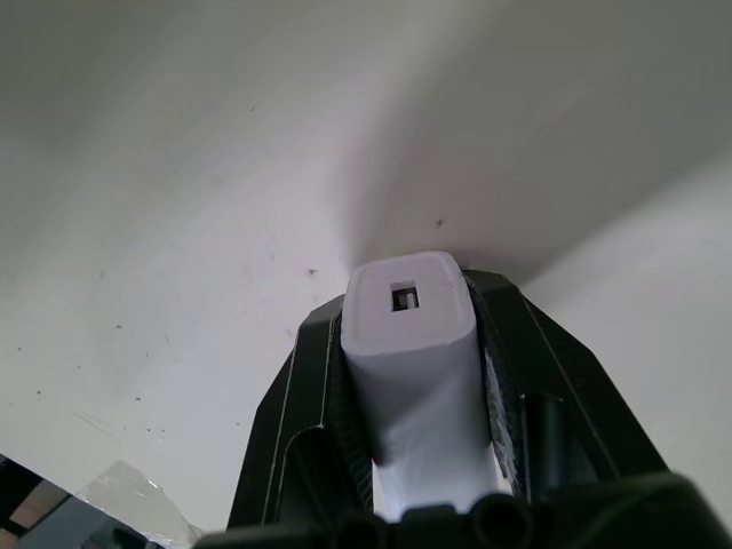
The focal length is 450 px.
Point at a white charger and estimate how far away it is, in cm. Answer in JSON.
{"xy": [407, 326], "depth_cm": 7.5}
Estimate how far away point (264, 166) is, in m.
0.092
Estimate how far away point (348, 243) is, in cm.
9.9
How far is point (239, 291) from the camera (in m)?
0.112
